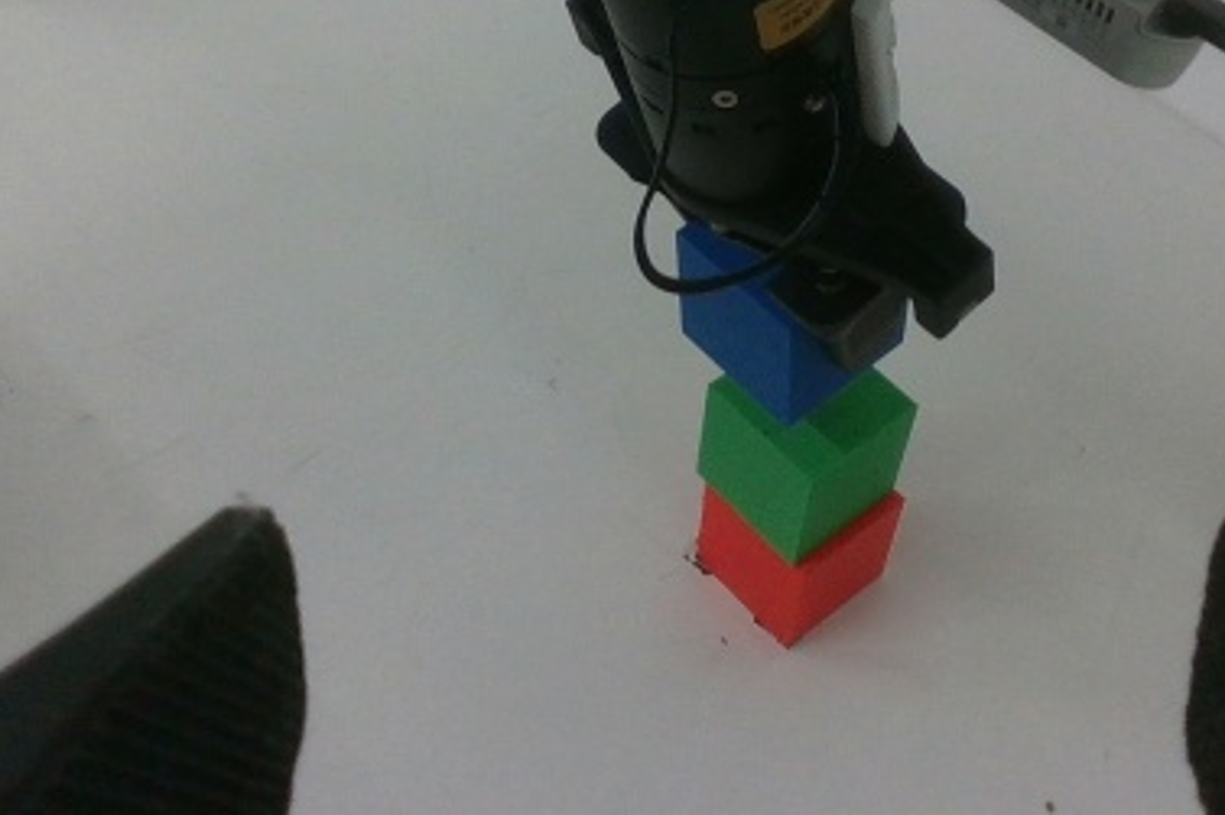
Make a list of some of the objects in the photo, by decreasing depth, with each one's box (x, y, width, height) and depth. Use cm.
red cube: [695, 487, 208, 159]; 51.2 cm
green cube: [699, 370, 217, 195]; 46.0 cm

